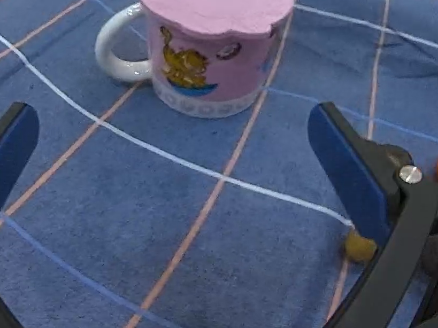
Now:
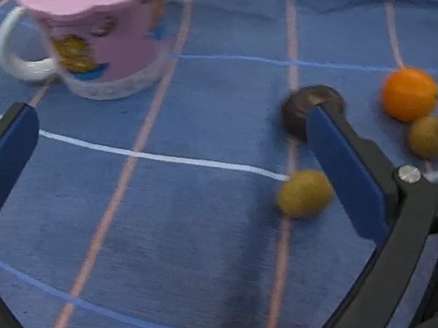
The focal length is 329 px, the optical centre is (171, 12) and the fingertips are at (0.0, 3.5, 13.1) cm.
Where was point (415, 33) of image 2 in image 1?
out of view
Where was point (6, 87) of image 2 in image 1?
[91, 80]
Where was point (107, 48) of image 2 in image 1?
[221, 70]
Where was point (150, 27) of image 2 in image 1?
[264, 59]
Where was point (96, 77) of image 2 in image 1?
[199, 94]
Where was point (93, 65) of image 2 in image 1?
[201, 83]
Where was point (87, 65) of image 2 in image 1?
[194, 82]
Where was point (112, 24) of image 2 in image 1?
[236, 50]
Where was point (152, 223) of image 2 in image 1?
[231, 246]
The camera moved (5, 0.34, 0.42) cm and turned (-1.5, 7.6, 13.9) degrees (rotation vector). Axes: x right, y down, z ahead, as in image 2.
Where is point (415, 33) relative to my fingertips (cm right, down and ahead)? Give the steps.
Same point in image 1: out of view, so can't triangulate
Depth ≈ 22.2 cm
Right of the camera ≈ 20.8 cm
Down from the camera ≈ 1.8 cm
Offset = (right, down, depth) − fingertips = (20.8, 1.8, 22.2) − (0.0, 3.5, 13.1) = (20.8, -1.7, 9.1) cm
Would the fingertips close on that exact spot? no
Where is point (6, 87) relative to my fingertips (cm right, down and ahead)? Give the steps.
Same point in image 1: (91, 80)
Lens distortion: too large to triangulate
Depth ≈ 22.6 cm
Right of the camera ≈ -12.7 cm
Down from the camera ≈ 5.8 cm
Offset = (right, down, depth) − fingertips = (-12.7, 5.8, 22.6) − (0.0, 3.5, 13.1) = (-12.7, 2.3, 9.5) cm
Would the fingertips close on that exact spot? no
